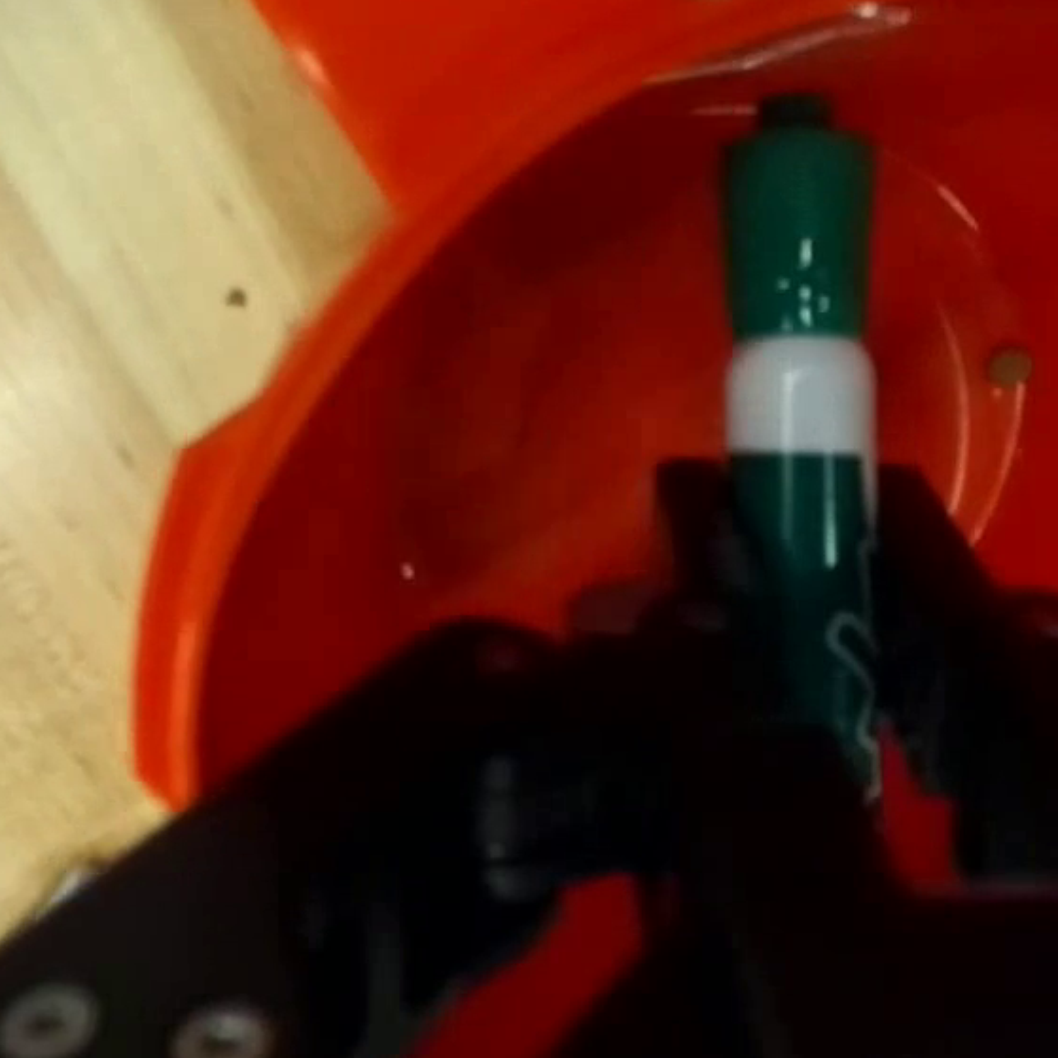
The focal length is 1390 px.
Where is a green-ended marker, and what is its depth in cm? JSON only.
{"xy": [799, 163], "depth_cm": 15.3}
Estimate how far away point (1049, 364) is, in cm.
19.5
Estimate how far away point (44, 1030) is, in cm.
7.9
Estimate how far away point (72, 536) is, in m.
0.194
